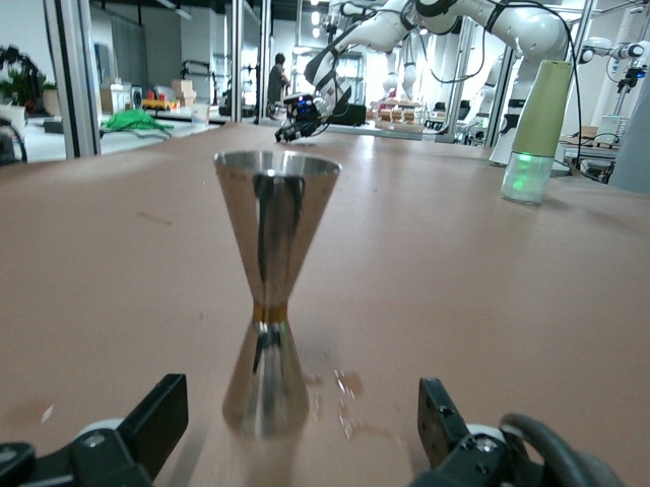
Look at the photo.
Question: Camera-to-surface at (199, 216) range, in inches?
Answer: approx. 18.0 inches

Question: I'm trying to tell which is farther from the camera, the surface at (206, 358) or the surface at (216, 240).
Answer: the surface at (216, 240)

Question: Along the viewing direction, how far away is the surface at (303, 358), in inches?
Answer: approx. 8.9 inches

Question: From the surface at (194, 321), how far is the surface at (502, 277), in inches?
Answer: approx. 10.8 inches

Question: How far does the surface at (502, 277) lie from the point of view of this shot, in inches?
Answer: approx. 14.4 inches

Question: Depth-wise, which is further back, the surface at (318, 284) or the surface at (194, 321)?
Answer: the surface at (318, 284)

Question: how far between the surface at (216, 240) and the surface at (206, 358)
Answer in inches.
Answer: approx. 7.4 inches

